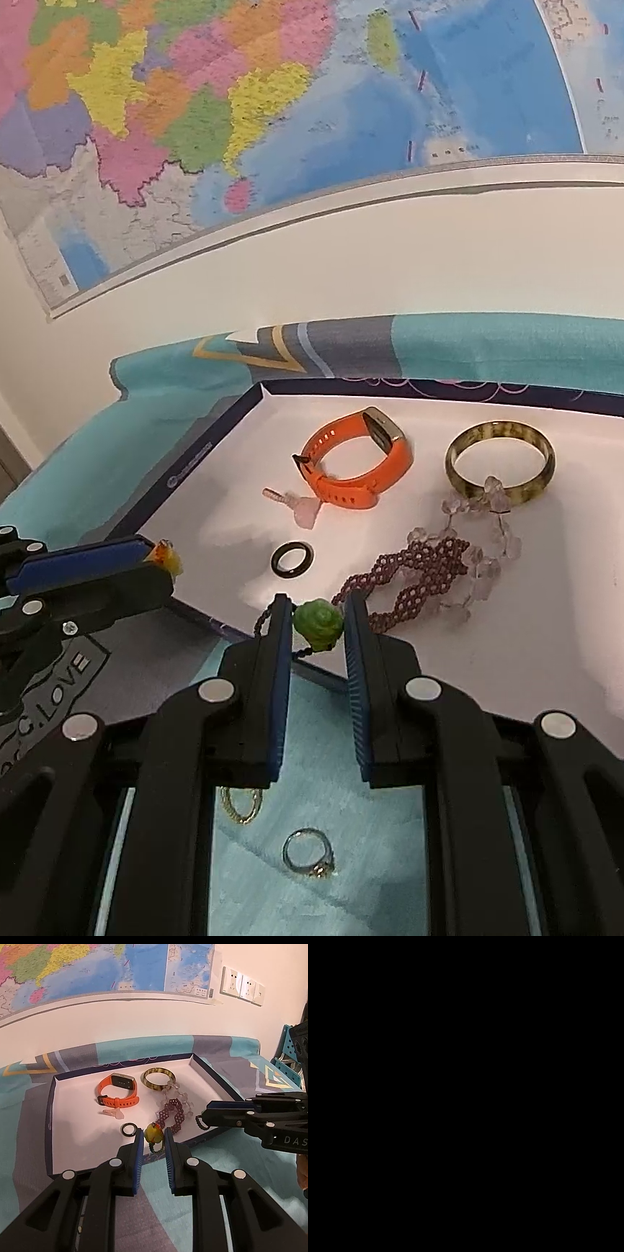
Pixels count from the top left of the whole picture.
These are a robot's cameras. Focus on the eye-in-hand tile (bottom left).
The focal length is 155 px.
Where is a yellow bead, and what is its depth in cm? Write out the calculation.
Pixel: (153, 1134)
Edges: (150, 1123), (156, 1143)
Apparent size = sqrt((156 - 150)^2 + (1143 - 1123)^2) = 21 px
Actual size ≈ 1.7 cm
Depth = focal length * actual size / apparent size = 155 * 1.7 / 21 = 12.5 cm
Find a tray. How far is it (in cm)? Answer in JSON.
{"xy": [49, 1112], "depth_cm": 18.5}
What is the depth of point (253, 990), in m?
0.360
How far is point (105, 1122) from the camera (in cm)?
21.1
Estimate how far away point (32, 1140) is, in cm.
16.9
